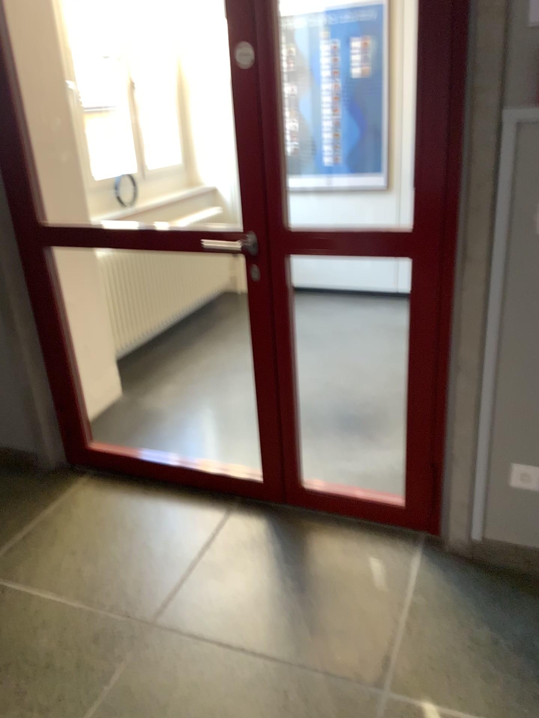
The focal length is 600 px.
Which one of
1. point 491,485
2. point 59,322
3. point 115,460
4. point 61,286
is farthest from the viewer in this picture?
point 61,286

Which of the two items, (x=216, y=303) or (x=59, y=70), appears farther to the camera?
(x=216, y=303)

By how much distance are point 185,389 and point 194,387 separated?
0.18 ft

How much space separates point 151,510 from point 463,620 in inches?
48.2

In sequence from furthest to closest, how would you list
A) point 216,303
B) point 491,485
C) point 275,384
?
1. point 216,303
2. point 275,384
3. point 491,485

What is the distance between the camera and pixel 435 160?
169 centimetres

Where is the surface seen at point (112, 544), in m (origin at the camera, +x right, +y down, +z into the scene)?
(-0.59, 0.70, 2.22)

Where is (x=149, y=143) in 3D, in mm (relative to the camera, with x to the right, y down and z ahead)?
(-887, -1558, 4363)

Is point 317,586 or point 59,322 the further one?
point 59,322

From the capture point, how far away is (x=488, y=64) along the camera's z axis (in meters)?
1.49

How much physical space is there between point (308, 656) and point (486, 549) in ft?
2.37

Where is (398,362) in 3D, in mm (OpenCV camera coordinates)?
(770, 30, 3605)

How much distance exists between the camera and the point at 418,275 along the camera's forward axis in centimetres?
182

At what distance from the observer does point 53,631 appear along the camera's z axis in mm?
1871

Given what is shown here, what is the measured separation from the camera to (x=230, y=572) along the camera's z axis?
2.05 metres

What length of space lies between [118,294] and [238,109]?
194 cm

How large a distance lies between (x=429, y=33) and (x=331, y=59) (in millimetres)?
2886

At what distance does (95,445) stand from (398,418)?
4.74 ft

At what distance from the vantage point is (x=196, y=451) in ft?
9.06

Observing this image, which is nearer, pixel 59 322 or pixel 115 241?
pixel 115 241

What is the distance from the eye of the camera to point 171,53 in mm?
4480

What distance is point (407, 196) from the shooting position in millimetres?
1756

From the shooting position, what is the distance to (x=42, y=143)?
8.63ft
